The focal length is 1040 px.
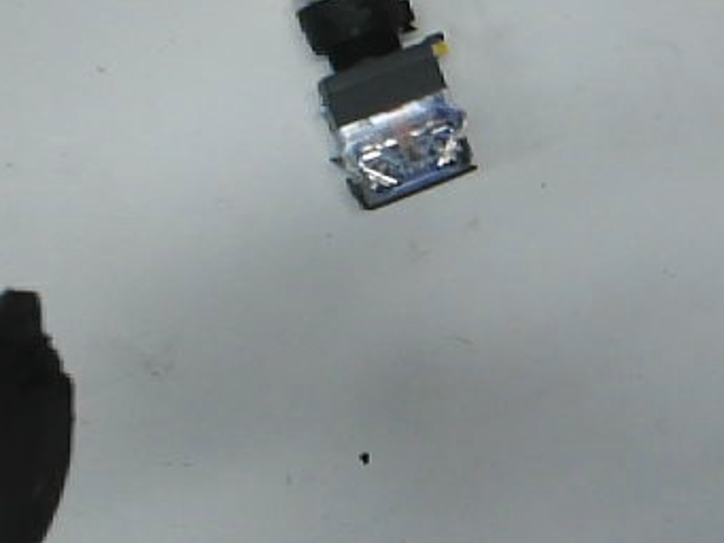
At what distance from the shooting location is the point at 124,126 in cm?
29.6

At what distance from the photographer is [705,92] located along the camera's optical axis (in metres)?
0.31

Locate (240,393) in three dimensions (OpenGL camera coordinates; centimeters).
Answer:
(-3.3, -3.3, -29.6)

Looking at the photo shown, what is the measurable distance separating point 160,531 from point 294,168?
0.10 m

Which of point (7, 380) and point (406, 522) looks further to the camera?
point (406, 522)

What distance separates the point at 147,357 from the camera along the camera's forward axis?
29.5 centimetres

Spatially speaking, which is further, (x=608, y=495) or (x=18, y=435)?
(x=608, y=495)

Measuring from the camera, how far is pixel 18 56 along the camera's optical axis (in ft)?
0.96

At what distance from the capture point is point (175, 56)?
0.976 ft

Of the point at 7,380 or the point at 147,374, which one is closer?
the point at 7,380

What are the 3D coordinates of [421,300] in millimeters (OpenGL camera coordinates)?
(17, -8, -300)

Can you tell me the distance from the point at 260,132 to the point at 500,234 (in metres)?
0.07

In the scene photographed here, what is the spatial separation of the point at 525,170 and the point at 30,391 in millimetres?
221

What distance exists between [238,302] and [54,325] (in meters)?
0.05

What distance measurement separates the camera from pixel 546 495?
0.30 metres

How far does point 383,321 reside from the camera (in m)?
0.30

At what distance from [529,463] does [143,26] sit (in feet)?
0.54

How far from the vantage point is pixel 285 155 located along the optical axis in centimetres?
29.9

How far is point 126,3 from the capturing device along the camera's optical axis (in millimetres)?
297

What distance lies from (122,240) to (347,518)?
98 millimetres

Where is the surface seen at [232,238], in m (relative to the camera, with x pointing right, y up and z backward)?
(-0.036, 0.009, -0.297)
